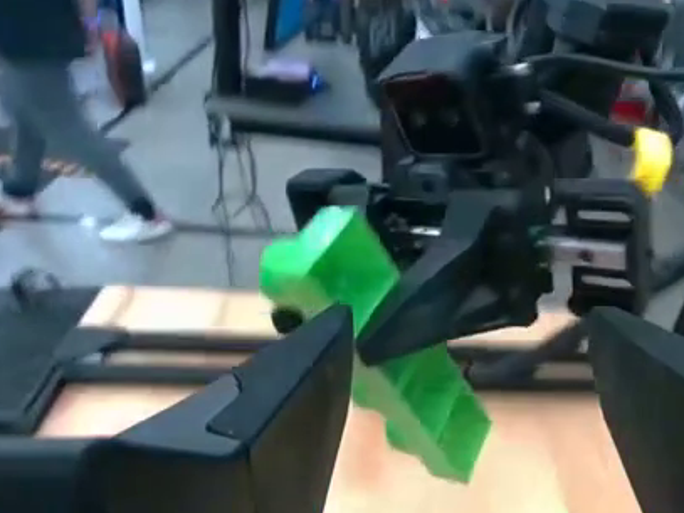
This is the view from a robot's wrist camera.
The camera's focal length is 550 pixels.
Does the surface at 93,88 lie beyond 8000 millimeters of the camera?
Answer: no
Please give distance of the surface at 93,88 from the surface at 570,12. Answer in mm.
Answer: roughly 4332 millimeters
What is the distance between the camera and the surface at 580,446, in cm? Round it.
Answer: 60 centimeters.
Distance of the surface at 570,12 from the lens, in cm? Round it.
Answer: Roughly 24 centimeters.
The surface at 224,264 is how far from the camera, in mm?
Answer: About 2387 millimeters.
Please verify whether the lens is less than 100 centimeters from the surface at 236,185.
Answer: no
